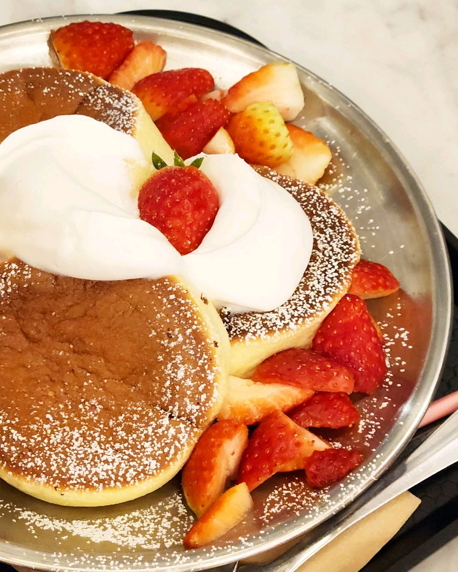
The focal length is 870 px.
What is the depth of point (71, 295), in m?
0.33
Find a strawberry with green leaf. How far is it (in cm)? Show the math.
Pixel: (180, 202)
Edge pixels: (154, 153), (193, 249)
Apparent size = sqrt((193 - 154)**2 + (249 - 153)**2) = 104 px
True size ~ 4.1 cm
Distance = focal length * true size / apparent size = 870 * 4.1 / 104 = 34.3 cm
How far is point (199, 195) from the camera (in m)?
0.34
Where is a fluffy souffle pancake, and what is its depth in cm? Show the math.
Pixel: (309, 290)
Edge pixels: (247, 376), (336, 205)
Apparent size = sqrt((336 - 247)**2 + (376 - 205)**2) = 193 px
True size ~ 7.8 cm
Distance = focal length * true size / apparent size = 870 * 7.8 / 193 = 35.2 cm
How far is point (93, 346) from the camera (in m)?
0.32
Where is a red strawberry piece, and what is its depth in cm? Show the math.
Pixel: (305, 370)
Edge pixels: (259, 365), (352, 377)
Apparent size = sqrt((352 - 259)**2 + (377 - 365)**2) = 94 px
True size ~ 3.6 cm
Distance = focal length * true size / apparent size = 870 * 3.6 / 94 = 33.3 cm
